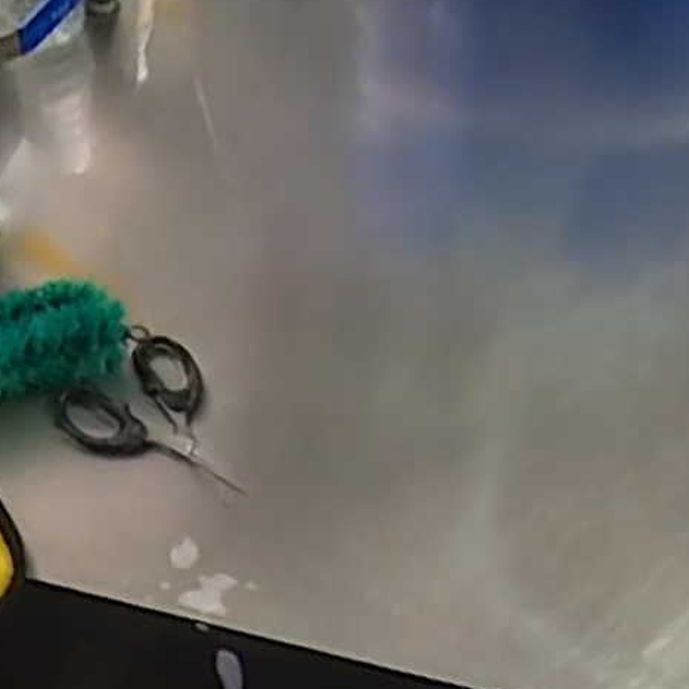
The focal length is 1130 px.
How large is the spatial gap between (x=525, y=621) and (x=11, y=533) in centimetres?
24.0

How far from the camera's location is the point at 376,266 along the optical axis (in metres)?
0.706

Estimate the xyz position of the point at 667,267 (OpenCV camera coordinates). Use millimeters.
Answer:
(186, -46, 680)

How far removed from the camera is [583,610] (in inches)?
21.16

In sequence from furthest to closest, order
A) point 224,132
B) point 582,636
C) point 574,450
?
point 224,132
point 574,450
point 582,636

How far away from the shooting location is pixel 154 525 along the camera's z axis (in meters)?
0.544

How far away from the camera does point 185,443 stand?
574mm

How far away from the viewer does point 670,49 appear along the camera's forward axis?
914 millimetres

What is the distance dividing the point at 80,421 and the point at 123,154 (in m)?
0.365

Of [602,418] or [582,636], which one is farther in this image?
[602,418]

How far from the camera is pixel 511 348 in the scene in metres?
0.640

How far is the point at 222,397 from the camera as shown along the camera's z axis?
60.0 centimetres

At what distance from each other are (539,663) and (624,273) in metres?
0.253

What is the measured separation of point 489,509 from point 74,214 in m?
0.494

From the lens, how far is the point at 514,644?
1.716ft

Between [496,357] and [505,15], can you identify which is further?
[505,15]

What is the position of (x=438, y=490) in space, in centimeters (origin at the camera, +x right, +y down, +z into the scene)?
(4.6, 7.2, 57.4)

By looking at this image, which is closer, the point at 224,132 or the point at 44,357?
the point at 44,357

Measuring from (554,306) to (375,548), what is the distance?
0.196 metres

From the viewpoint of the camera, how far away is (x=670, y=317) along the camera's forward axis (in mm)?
648

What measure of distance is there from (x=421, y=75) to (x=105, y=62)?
280mm

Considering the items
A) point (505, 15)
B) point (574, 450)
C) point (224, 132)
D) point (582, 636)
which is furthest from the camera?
point (224, 132)

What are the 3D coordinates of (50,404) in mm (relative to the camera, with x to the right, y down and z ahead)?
(-154, 32, 582)
